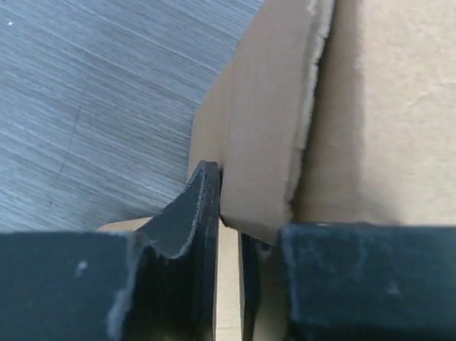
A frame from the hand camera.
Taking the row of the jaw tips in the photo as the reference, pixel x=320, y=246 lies below it.
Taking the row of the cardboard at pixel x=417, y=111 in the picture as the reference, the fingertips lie below it.
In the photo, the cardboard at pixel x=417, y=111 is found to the right of the gripper.
